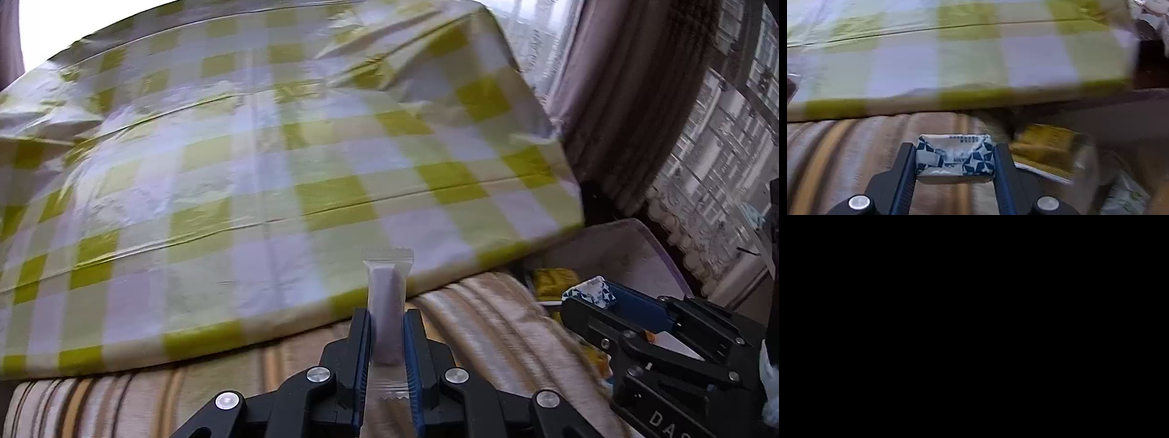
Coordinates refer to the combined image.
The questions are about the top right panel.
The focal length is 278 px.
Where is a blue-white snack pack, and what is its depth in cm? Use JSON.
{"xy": [954, 158], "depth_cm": 11.3}
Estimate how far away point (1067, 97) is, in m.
0.207
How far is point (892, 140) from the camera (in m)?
0.166
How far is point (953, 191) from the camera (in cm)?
14.2
